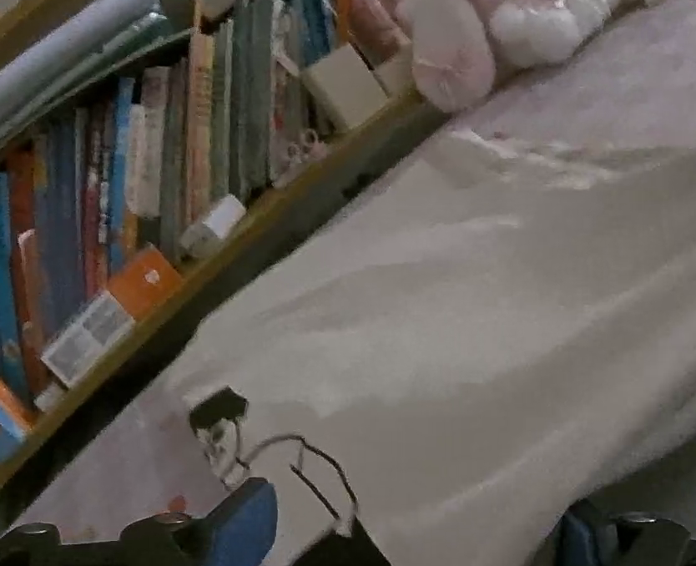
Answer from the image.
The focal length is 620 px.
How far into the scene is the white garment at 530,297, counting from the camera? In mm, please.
Approximately 233 millimetres.
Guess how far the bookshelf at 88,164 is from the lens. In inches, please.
Close to 21.3 inches.
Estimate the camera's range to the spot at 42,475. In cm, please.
Close to 54.0 centimetres.
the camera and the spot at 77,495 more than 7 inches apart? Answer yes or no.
yes
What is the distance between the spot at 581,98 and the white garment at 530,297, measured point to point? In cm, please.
approx 24.9 centimetres
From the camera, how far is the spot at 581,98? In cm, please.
The depth is 41.4 centimetres.
